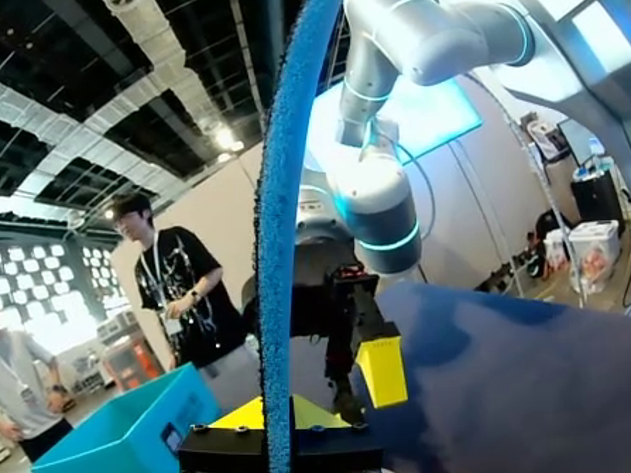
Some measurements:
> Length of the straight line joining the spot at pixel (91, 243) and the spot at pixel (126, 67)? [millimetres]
5149 millimetres
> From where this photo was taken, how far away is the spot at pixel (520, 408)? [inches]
8.7 inches
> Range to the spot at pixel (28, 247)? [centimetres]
478.3 centimetres
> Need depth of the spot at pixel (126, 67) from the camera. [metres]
3.423 metres
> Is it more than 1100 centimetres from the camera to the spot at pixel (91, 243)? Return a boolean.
false
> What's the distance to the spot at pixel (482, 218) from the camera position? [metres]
2.255 metres
